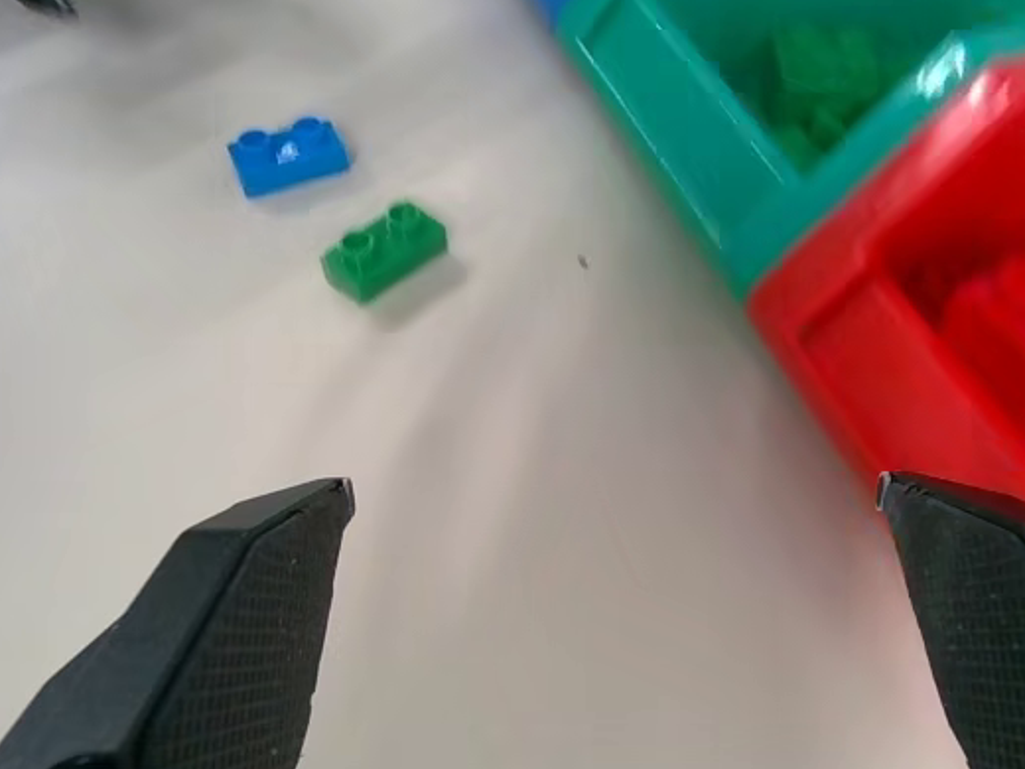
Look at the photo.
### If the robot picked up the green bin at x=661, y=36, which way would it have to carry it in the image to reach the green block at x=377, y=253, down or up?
down

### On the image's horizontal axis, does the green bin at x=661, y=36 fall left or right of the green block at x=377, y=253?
right

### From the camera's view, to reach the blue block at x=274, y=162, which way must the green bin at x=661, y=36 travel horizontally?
left

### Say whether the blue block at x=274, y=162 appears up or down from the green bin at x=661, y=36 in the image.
down

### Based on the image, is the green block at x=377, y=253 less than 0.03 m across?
yes

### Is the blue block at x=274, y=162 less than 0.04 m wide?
yes

